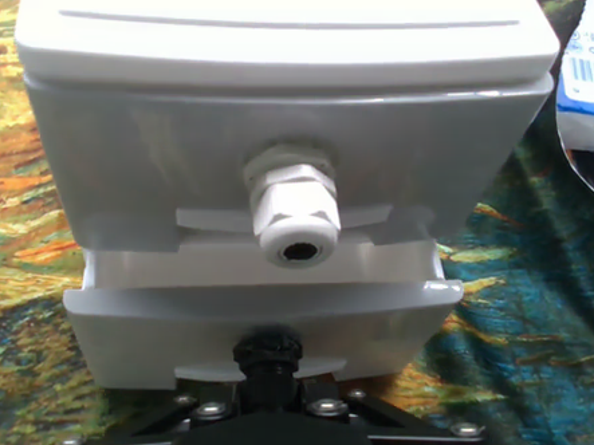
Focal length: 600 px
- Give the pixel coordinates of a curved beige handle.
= no curved beige handle in this image
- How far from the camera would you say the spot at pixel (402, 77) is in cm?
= 18.5
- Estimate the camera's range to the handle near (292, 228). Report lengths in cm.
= 18.0
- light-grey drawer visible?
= yep
